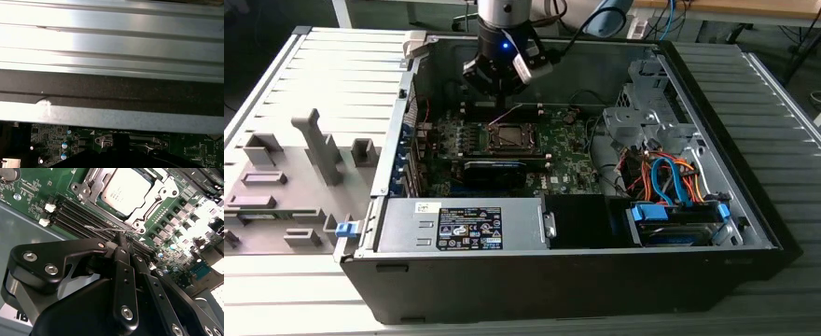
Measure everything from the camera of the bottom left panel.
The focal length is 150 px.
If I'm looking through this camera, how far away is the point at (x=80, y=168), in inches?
5.9 in or so.
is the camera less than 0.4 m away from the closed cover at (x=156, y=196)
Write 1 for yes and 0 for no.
1
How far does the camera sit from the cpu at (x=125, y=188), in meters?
Maybe 0.153 m.
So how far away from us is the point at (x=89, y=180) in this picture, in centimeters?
Estimated at 15.1 cm.
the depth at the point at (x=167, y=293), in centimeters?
Depth: 10.5 cm.
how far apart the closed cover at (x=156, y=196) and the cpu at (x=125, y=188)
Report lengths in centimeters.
Straight line: 3.7 cm.
